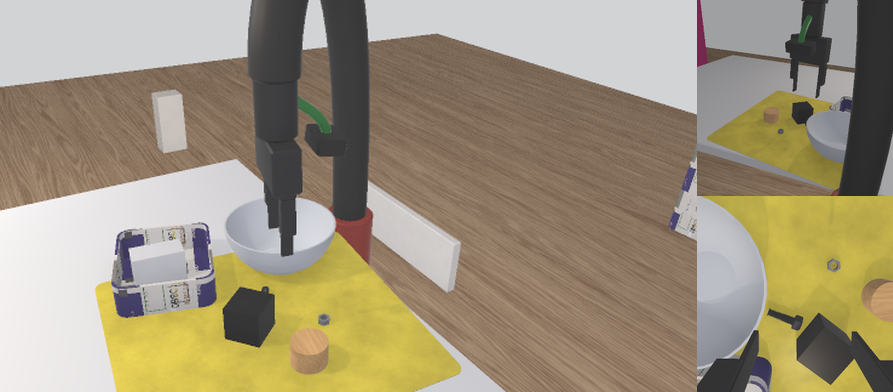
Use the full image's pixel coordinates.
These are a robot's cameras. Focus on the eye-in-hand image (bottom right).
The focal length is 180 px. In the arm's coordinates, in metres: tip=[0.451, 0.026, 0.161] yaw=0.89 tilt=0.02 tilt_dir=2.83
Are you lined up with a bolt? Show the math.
Bolt: at (787, 318)
Spot straight below the gripper: (800, 300)
Error right in the picture ≈ -0.017 m
Error up in the picture ≈ -0.022 m
Picture right, in the arm's axes = (cos(yaw), sin(yaw)) = (cos(0.89), sin(0.89)) = (0.629, 0.777)
Picture up, in the arm's axes = (-sin(yaw), cos(yaw)) = (-0.777, 0.629)
Move = error right · picture right + error up · picture up = -0.017 · (0.629, 0.777) + (-0.022) · (-0.777, 0.629) = (0.006, -0.027) m
Target = tip + move = (0.451, 0.026) + (0.006, -0.027) = (0.457, -0.001) m
Length of the move = √(0.006² + (-0.027)²) = 0.028 m
Lined up (within 0.02 m)? 0.028 ≥ 0.02, so no
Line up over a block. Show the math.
Block: at (824, 349)
Spot straight below the gripper: (800, 300)
Error right in the picture ≈ 0.028 m
Error up in the picture ≈ -0.044 m
Picture right, in the arm's axes = (cos(yaw), sin(yaw)) = (cos(0.89), sin(0.89)) = (0.629, 0.777)
Picture up, in the arm's axes = (-sin(yaw), cos(yaw)) = (-0.777, 0.629)
Move = error right · picture right + error up · picture up = 0.028 · (0.629, 0.777) + (-0.044) · (-0.777, 0.629) = (0.052, -0.006) m
Target = tip + move = (0.451, 0.026) + (0.052, -0.006) = (0.503, 0.020) m
Length of the move = √(0.052² + (-0.006)²) = 0.052 m
Lined up to begin with (within 0.02 m)? 0.052 ≥ 0.02, so no
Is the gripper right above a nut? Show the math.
Nut: at (836, 268)
Spot straight below the gripper: (800, 300)
Error right in the picture ≈ 0.049 m
Error up in the picture ≈ 0.047 m
Picture right, in the arm's axes = (cos(yaw), sin(yaw)) = (cos(0.89), sin(0.89)) = (0.629, 0.777)
Picture up, in the arm's axes = (-sin(yaw), cos(yaw)) = (-0.777, 0.629)
Move = error right · picture right + error up · picture up = 0.049 · (0.629, 0.777) + 0.047 · (-0.777, 0.629) = (-0.006, 0.068) m
Target = tip + move = (0.451, 0.026) + (-0.006, 0.068) = (0.445, 0.094) m
Length of the move = √((-0.006)² + 0.068²) = 0.068 m
Lined up (within 0.02 m)? 0.068 ≥ 0.02, so no
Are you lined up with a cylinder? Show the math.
Cylinder: at (886, 299)
Spot straight below the gripper: (800, 300)
Error right in the picture ≈ 0.106 m
Error up in the picture ≈ 0.012 m
Picture right, in the arm's axes = (cos(yaw), sin(yaw)) = (cos(0.89), sin(0.89)) = (0.629, 0.777)
Picture up, in the arm's axes = (-sin(yaw), cos(yaw)) = (-0.777, 0.629)
Move = error right · picture right + error up · picture up = 0.106 · (0.629, 0.777) + 0.012 · (-0.777, 0.629) = (0.057, 0.090) m
Target = tip + move = (0.451, 0.026) + (0.057, 0.090) = (0.508, 0.116) m
Length of the move = √(0.057² + 0.090²) = 0.107 m
Lined up (within 0.02 m)? 0.107 ≥ 0.02, so no
